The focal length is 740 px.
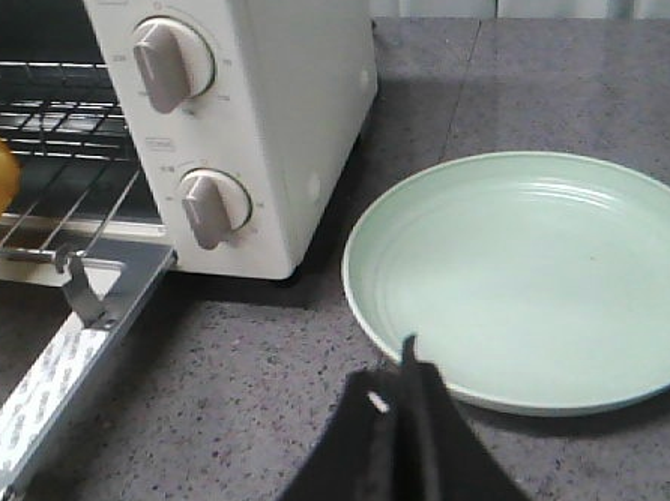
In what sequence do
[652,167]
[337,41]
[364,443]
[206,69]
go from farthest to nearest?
[652,167] > [337,41] > [206,69] > [364,443]

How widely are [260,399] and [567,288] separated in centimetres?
16.7

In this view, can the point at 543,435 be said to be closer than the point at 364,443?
No

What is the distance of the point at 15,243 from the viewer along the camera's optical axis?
411 mm

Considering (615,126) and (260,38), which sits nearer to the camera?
(260,38)

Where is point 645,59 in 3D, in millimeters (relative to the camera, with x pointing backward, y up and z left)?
(-576, 153, -248)

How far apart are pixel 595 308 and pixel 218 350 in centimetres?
19.4

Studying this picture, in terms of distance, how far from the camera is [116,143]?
496mm

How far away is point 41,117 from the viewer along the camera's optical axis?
51.7cm

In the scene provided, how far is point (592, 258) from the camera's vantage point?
1.306 ft

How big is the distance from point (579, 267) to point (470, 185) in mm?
85

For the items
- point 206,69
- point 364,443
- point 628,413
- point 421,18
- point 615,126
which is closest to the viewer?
point 364,443

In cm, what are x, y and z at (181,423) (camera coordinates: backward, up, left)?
(-35.6, -8.1, 7.1)

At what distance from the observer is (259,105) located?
31.8cm

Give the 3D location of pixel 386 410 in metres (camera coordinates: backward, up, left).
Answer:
(-0.098, -0.021, -0.007)

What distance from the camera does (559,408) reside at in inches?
11.87

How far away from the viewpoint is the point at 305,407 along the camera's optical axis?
0.35m

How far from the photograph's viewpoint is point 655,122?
506mm

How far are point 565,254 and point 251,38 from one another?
0.21 metres

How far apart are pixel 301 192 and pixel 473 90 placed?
25.0 cm

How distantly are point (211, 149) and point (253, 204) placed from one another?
0.110 ft

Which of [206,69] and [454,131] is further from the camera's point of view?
[454,131]

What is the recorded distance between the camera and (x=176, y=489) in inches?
12.94
